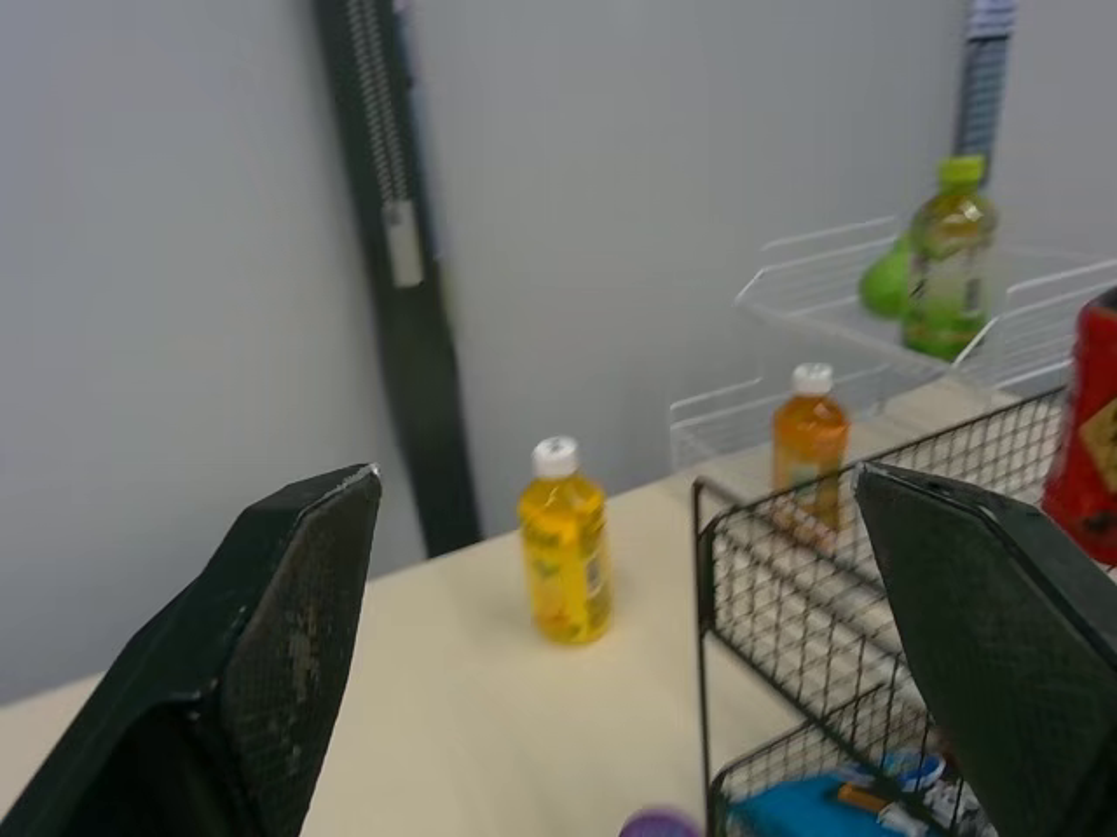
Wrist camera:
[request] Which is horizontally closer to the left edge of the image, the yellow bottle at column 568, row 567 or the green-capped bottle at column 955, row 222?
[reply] The yellow bottle.
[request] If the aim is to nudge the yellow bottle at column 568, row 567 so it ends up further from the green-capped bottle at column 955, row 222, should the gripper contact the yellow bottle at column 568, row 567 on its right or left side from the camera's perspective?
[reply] Right.
